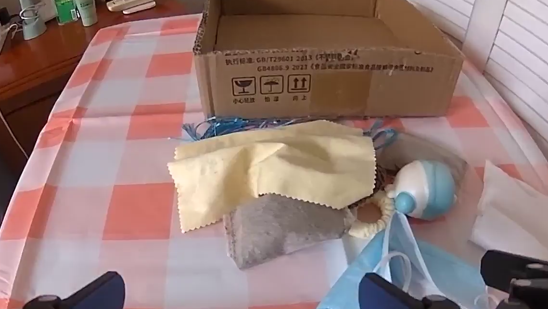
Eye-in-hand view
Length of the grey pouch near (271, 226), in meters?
0.076m

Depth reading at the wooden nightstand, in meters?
0.551m

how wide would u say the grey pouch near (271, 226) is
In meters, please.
0.040m

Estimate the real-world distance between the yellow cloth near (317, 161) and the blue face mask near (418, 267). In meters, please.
0.111m

